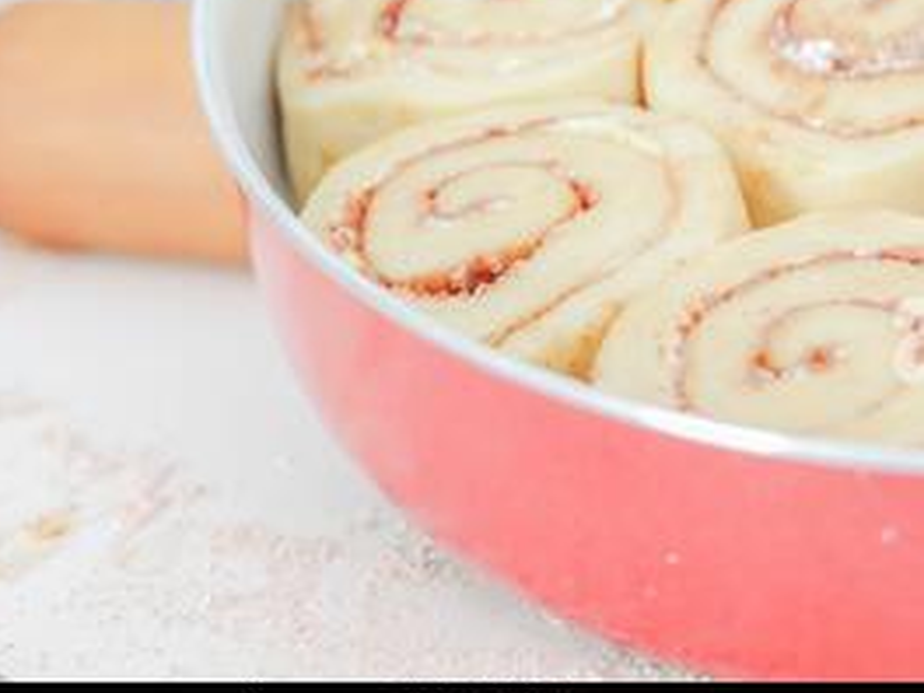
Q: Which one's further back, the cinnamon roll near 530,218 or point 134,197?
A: point 134,197
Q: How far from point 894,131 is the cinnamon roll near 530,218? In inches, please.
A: roughly 2.5 in
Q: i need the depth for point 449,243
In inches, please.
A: roughly 23.4 in
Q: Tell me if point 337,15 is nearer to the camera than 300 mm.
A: no
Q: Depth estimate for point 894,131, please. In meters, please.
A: roughly 0.604 m
